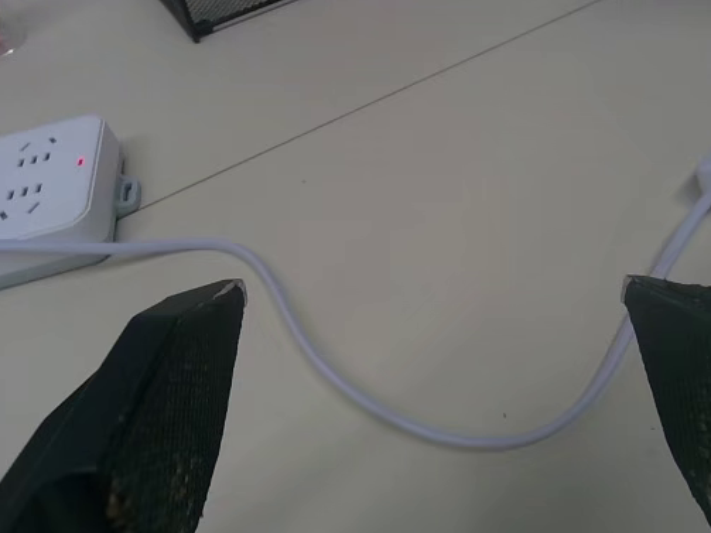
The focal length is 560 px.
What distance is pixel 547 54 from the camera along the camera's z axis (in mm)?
306

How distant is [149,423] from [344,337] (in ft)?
0.44

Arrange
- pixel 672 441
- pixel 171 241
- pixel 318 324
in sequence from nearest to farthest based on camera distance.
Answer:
1. pixel 672 441
2. pixel 318 324
3. pixel 171 241

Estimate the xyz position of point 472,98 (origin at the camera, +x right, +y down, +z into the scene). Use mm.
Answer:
(62, -89, 288)

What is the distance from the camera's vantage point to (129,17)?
43.4 centimetres

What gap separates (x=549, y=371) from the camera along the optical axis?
17.5 centimetres

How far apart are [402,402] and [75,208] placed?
0.534 ft

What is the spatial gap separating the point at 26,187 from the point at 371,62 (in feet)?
0.64

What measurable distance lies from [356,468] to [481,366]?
0.05 metres

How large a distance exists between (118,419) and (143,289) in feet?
0.60

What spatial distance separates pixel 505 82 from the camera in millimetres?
293

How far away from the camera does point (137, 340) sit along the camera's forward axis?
7.5 centimetres

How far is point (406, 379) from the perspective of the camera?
184 mm

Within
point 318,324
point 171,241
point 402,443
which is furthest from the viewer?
point 171,241

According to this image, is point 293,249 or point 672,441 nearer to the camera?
point 672,441

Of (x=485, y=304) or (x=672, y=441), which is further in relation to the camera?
(x=485, y=304)

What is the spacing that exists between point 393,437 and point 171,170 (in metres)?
0.19

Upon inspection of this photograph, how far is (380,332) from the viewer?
0.20 meters

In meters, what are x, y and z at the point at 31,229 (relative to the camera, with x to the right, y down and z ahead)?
(-0.134, -0.015, 0.237)

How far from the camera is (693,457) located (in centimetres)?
7.8

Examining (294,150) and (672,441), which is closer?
(672,441)

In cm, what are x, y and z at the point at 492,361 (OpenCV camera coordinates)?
(4.5, 3.1, 18.2)

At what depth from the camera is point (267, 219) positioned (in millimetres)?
251
